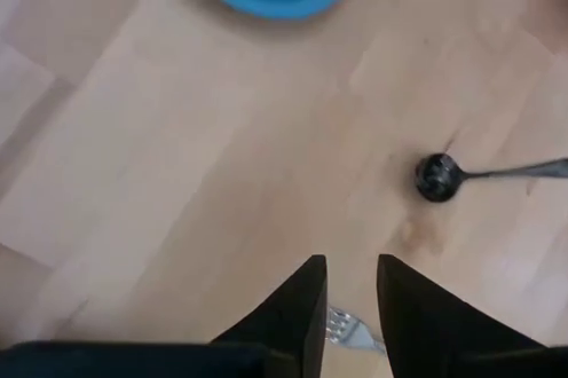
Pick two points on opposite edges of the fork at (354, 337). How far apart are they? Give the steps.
True size ≈ 2.1 cm
Edges: (351, 348), (360, 321)
Size in the image = √((360 − 351)² + (348 − 321)²) = 28 px
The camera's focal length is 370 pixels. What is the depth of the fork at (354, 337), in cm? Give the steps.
Depth = focal length × true size / size in the image = 370 × 2.1 / 28 = 27.8 cm
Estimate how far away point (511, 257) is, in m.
0.319
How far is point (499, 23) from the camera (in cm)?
30.5
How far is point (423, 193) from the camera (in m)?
0.279
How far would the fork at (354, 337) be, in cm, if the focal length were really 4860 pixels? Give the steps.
Depth = focal length × true size / size in the image = 4860 × 2.1 / 28 = 364.5 cm
